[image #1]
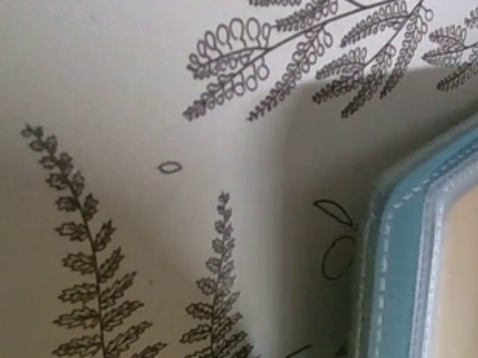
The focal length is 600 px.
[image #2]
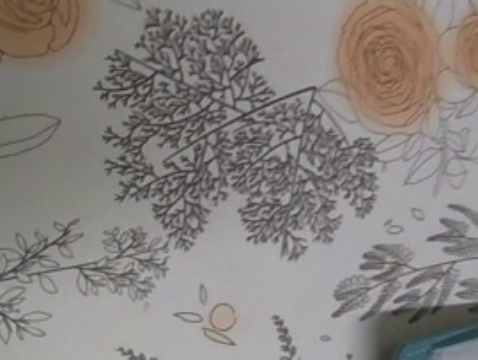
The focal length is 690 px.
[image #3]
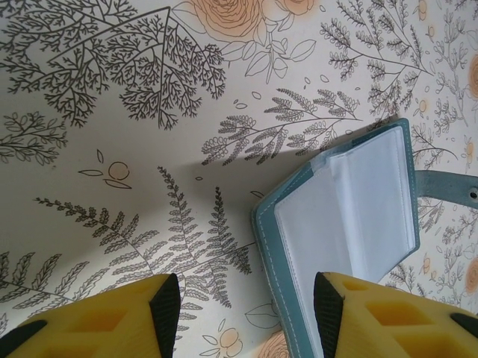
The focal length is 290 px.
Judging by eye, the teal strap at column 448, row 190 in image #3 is 18.9 centimetres from the camera.
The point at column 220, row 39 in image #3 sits 12.8 centimetres from the camera.
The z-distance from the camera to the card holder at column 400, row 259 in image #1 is 9.5 centimetres.
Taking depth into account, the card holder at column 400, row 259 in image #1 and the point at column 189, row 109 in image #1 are 4.4 centimetres apart.
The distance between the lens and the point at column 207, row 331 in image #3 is 14.0 centimetres.
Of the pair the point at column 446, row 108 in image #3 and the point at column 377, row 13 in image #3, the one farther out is the point at column 446, row 108 in image #3.
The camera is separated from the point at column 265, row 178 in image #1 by 8.5 centimetres.
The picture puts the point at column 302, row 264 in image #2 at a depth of 19.0 centimetres.
